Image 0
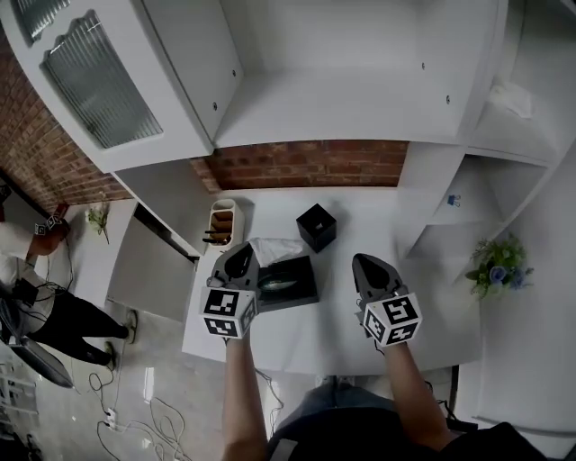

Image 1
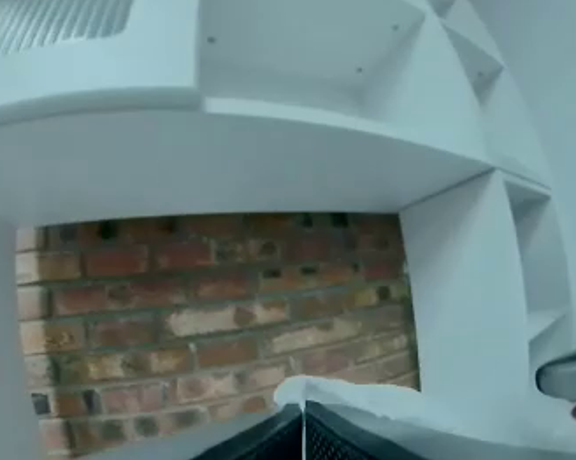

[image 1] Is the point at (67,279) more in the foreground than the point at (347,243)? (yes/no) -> yes
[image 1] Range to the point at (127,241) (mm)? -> 415
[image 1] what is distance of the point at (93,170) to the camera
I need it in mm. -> 229
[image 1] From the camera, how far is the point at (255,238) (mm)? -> 492
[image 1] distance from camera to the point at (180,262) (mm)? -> 436
